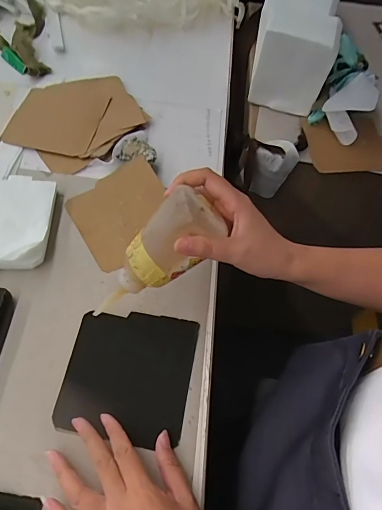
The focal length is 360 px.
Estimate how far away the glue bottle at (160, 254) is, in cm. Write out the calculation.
Edges: (94, 314), (209, 202)
Physical size ~ 15.9 cm
Apparent size = sqrt((209 - 94)**2 + (314 - 202)**2) = 161 px
Distance from the camera = focal length * physical size / apparent size = 360 * 15.9 / 161 = 35.6 cm
